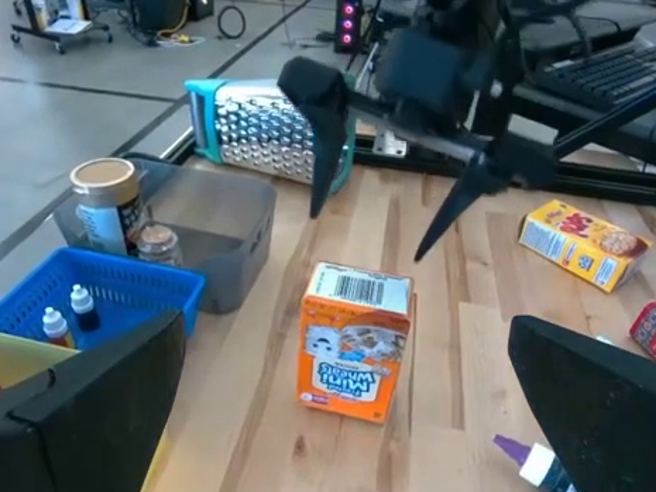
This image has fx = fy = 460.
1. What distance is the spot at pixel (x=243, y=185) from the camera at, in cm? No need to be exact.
51 cm.
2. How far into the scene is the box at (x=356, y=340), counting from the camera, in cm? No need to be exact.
31 cm.
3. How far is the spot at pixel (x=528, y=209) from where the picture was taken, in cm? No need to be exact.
65 cm.
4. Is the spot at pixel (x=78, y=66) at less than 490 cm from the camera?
Yep.
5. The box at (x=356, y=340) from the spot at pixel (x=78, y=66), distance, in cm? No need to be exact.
389 cm.
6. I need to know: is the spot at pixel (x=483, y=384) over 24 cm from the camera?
Yep.
